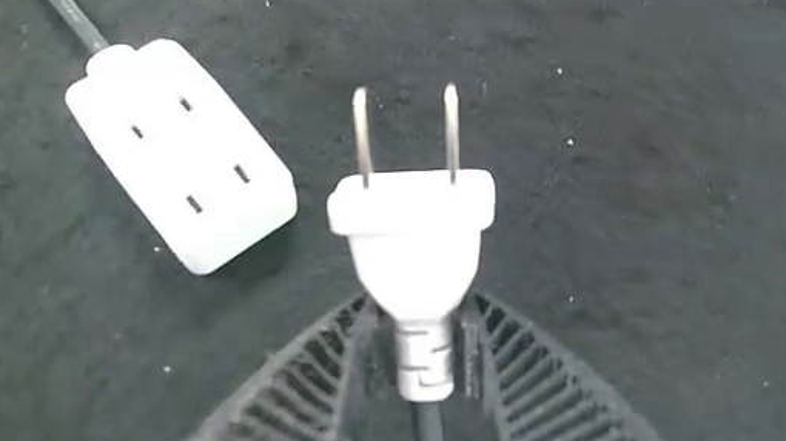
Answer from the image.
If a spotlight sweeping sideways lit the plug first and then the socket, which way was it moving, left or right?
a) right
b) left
b
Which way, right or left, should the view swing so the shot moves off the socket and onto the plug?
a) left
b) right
b
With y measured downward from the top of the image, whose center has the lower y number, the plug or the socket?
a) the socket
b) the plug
a
